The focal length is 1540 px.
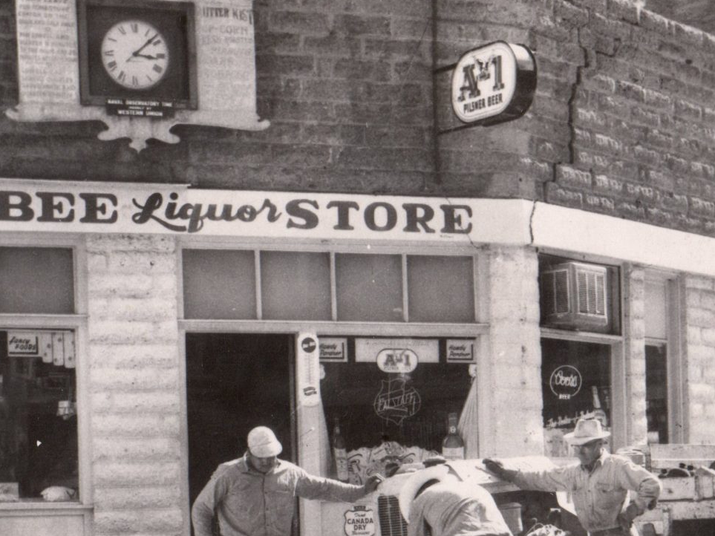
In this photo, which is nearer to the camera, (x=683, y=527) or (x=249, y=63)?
(x=683, y=527)

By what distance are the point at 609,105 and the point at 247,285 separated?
4.88 m

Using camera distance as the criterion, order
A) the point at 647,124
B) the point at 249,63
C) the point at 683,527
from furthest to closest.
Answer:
the point at 647,124
the point at 249,63
the point at 683,527

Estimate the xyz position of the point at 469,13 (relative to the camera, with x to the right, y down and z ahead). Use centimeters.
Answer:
(112, -254, 1549)

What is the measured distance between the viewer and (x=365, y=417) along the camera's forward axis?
47.4 feet

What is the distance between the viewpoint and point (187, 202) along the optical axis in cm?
1414

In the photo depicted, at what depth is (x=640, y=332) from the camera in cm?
1696

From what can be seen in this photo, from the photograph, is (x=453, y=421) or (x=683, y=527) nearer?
(x=683, y=527)

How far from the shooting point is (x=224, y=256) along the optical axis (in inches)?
566

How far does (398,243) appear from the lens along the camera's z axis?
14.8 meters

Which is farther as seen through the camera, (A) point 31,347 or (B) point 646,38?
(B) point 646,38

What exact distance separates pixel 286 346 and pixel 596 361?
395 cm

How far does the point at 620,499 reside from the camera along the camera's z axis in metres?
10.2

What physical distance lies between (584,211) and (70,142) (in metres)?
5.48

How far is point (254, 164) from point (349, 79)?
4.34 feet

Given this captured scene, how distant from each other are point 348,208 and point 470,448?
8.55 ft

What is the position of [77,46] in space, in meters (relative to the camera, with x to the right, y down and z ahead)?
(-2.53, -2.00, 13.87)

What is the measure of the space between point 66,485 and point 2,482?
1.87ft

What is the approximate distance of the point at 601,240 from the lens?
16.3 metres

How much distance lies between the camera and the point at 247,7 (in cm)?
1448

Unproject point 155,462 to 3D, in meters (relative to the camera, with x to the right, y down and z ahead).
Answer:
(-1.82, 1.75, 13.77)

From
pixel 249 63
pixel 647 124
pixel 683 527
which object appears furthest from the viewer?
pixel 647 124

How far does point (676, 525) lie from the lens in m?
12.2
